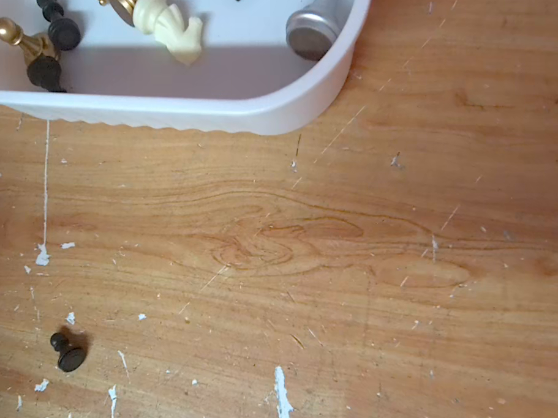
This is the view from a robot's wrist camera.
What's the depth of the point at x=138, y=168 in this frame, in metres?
approx. 0.251 m
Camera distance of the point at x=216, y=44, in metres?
approx. 0.248 m
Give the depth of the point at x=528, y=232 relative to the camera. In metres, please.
approx. 0.202 m
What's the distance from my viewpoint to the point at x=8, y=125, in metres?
approx. 0.279 m
